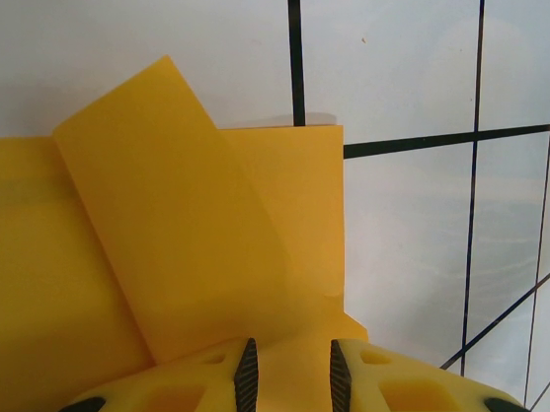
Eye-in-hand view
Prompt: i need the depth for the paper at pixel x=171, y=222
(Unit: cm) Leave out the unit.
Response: 7.5

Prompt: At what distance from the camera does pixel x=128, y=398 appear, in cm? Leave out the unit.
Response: 6.3

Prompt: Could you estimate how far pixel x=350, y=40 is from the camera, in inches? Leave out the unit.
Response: 4.2

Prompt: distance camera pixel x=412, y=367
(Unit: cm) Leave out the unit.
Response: 7.2

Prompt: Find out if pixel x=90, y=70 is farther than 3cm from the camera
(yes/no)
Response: yes

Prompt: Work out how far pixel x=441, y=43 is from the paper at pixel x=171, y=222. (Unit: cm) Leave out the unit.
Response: 11.5

